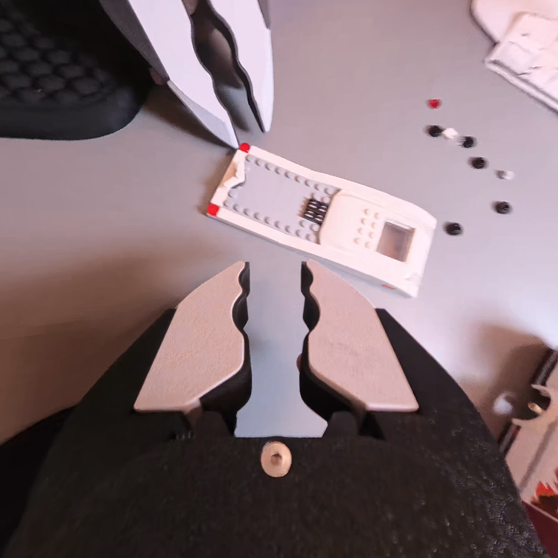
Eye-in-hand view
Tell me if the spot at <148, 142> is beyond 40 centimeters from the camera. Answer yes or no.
no
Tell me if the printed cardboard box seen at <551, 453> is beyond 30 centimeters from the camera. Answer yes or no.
no
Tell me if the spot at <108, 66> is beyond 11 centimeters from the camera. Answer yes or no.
yes
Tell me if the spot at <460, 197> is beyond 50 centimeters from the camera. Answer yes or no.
no
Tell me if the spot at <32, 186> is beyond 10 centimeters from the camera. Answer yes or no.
yes
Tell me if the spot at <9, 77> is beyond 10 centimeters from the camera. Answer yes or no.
yes
